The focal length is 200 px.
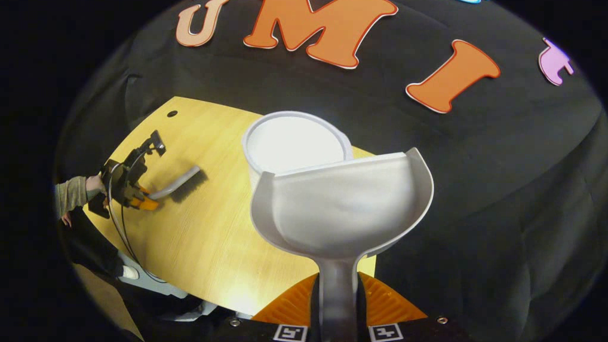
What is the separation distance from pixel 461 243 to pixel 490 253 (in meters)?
0.157

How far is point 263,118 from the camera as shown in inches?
16.65

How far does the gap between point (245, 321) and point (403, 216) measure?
15.8 centimetres

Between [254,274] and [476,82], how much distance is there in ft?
2.702

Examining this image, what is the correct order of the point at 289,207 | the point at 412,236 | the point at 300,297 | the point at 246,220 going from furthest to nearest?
the point at 412,236, the point at 246,220, the point at 289,207, the point at 300,297

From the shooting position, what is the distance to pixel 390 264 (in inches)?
36.46

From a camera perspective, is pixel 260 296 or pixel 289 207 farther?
pixel 260 296

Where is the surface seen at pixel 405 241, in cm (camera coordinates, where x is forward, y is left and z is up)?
(88.6, -55.4, -44.0)

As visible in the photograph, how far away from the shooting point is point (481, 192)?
516mm

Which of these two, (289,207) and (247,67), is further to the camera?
(247,67)

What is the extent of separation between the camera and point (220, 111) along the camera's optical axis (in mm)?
752

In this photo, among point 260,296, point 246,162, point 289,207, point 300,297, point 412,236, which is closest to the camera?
point 300,297

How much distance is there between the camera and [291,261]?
0.440m

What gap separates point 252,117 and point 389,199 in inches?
28.85

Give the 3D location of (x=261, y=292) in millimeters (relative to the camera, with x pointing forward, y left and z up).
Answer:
(371, 117, -323)

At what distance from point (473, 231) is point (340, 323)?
0.794 m

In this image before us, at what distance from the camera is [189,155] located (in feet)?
1.905

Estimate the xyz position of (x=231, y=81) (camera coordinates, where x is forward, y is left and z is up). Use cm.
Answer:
(64.6, 29.9, 40.6)

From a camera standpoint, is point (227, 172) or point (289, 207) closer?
point (289, 207)

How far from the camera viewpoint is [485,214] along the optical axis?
47.5 cm

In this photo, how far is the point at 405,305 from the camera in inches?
2.80

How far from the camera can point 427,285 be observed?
2.006 ft

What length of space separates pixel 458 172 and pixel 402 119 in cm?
34.8
